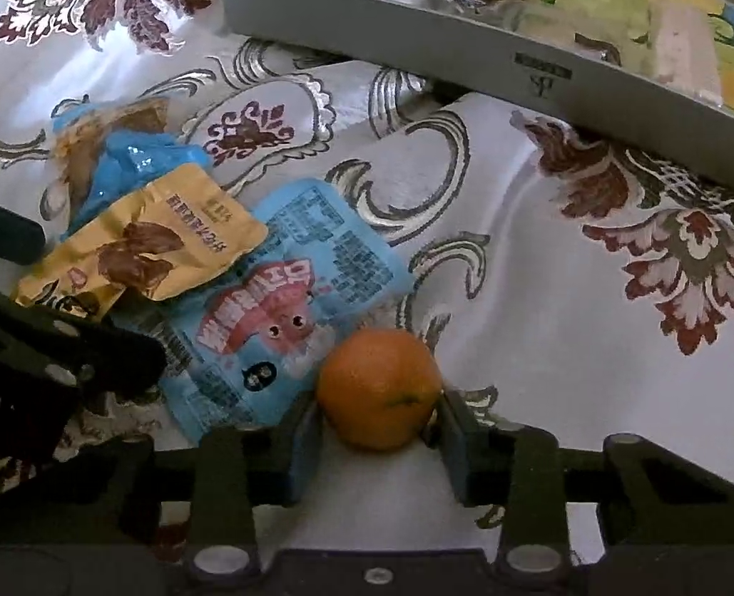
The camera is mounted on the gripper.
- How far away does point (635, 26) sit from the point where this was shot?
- 278 millimeters
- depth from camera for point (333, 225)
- 183 millimeters
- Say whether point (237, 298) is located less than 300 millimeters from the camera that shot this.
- yes
